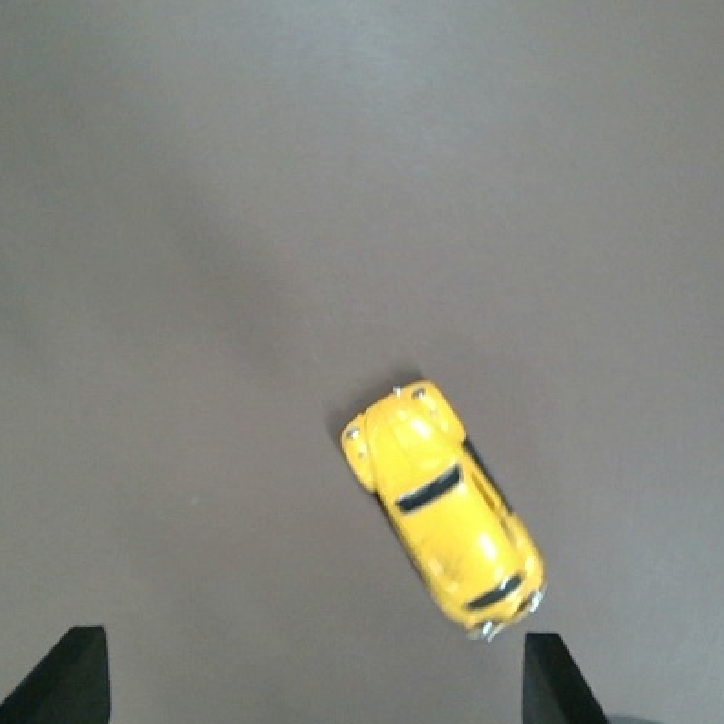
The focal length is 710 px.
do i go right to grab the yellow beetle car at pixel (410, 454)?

yes

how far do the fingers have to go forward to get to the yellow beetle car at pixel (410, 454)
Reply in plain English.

For the fingertips to be even with the yellow beetle car at pixel (410, 454), the arm must advance 4 in.

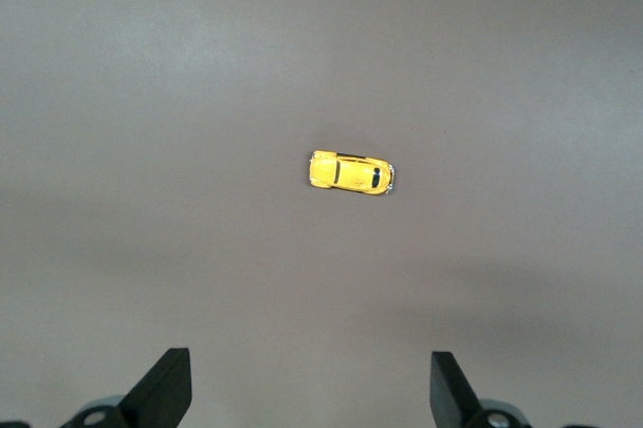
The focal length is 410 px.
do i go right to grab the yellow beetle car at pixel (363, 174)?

yes

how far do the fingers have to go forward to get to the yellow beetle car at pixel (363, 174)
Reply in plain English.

For the fingertips to be even with the yellow beetle car at pixel (363, 174), the arm must advance 14 in.

